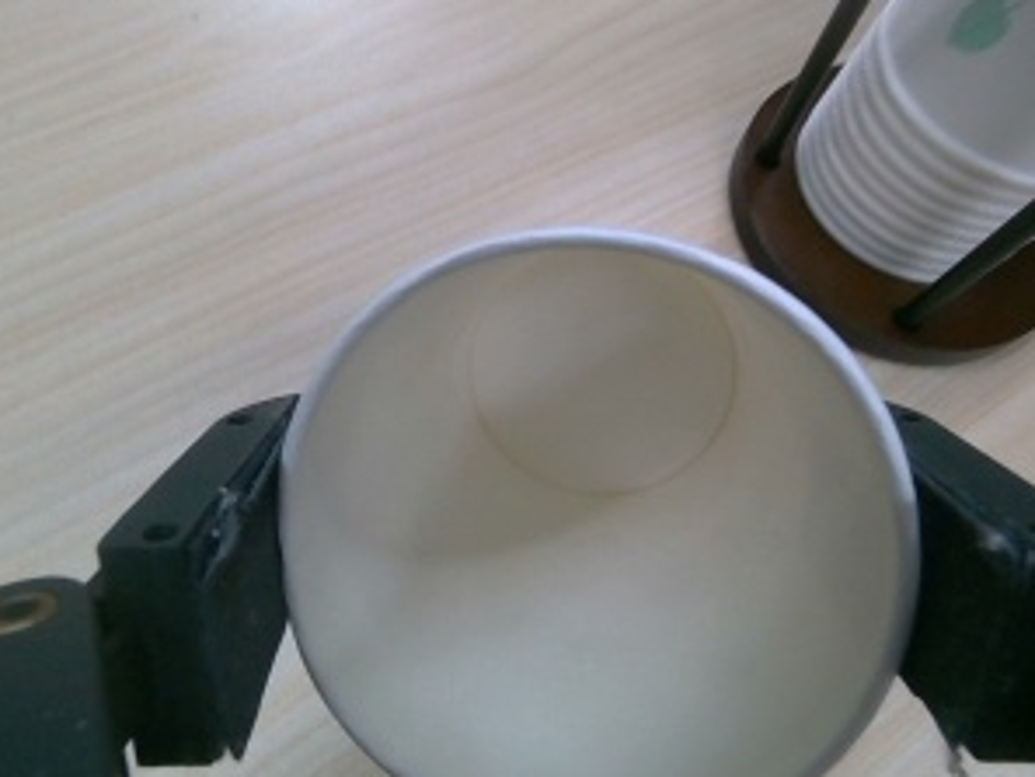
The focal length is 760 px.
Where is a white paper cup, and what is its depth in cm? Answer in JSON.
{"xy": [601, 517], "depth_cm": 12.8}
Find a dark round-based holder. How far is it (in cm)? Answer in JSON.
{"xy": [848, 290], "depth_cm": 21.9}
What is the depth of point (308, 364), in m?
0.208
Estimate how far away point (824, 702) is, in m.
0.081
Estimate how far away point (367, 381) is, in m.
0.090
